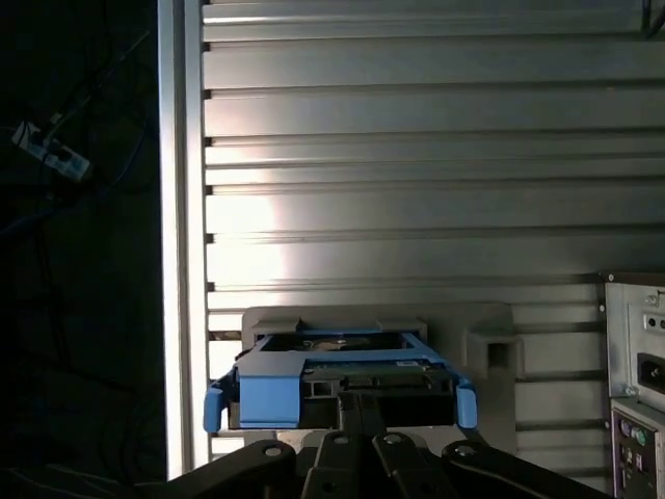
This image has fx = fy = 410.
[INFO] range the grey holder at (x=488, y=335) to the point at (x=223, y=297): 0.209 m.
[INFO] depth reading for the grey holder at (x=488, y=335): 0.304 m.
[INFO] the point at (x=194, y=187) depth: 0.336 m.
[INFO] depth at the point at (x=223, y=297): 0.337 m.
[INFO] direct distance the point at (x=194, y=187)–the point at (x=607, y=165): 0.341 m.
